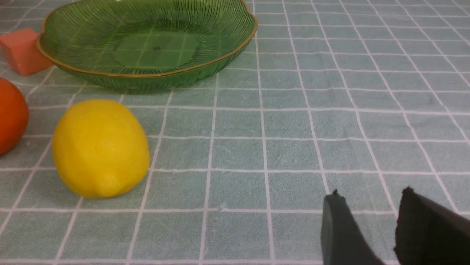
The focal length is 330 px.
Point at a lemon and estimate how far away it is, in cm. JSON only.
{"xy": [100, 144], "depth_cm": 23.2}
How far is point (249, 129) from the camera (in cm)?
32.2
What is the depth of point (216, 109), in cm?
34.3
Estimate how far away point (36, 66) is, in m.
0.384
